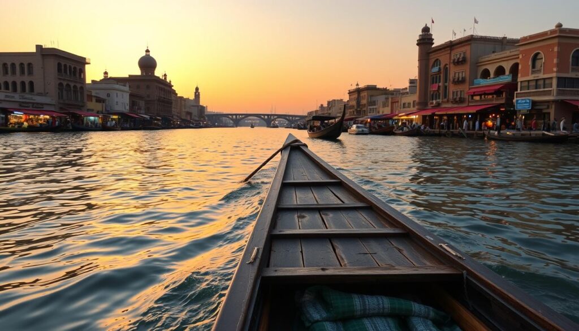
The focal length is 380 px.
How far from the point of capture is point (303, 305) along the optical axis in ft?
7.79

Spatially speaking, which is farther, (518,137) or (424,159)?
(518,137)

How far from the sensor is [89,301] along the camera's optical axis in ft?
11.1

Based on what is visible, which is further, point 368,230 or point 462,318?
point 368,230

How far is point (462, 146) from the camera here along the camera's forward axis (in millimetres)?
24078

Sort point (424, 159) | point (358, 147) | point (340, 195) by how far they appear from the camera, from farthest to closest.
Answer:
point (358, 147)
point (424, 159)
point (340, 195)

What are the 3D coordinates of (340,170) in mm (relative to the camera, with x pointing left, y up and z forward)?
(-1772, -158, 13367)

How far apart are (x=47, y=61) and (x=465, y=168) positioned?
192ft

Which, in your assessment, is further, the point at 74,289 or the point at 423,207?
the point at 423,207

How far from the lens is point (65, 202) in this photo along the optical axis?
287 inches

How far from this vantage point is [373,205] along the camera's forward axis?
4574mm

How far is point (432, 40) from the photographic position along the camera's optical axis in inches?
1978

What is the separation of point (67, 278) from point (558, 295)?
4.71 m

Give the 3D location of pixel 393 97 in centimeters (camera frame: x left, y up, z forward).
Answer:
(-1834, 1203, 6712)

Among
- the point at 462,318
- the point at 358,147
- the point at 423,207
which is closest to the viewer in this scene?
the point at 462,318

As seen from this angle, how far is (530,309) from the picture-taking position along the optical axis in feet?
6.47

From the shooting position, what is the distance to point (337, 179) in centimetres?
720

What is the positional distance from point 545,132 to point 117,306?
29316 mm

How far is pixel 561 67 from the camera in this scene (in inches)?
1166

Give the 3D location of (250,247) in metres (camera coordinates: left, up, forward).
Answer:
(0.29, -0.61, 2.85)

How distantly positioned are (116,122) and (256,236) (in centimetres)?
7166

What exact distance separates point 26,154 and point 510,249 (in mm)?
18408

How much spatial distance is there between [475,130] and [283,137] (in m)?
24.6
